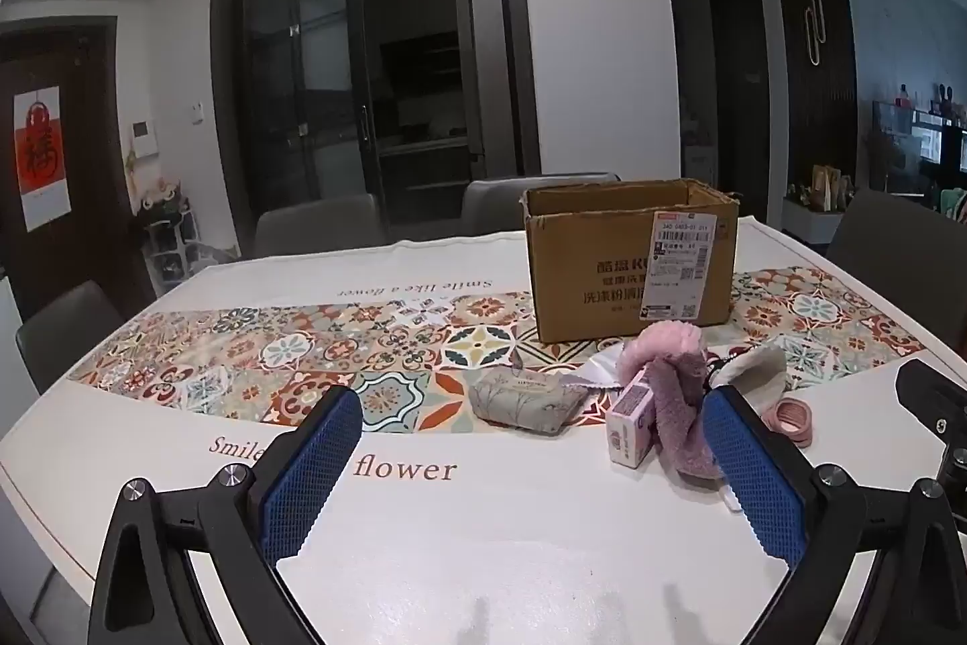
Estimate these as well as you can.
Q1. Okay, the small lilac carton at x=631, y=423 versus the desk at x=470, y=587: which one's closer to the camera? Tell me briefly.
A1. The desk is nearer.

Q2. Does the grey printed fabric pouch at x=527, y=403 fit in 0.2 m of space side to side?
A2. yes

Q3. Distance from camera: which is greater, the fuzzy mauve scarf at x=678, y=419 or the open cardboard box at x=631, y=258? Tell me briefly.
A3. The open cardboard box is the more distant one.

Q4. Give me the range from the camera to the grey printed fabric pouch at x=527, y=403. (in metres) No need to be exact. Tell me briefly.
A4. About 0.33 m from the camera.

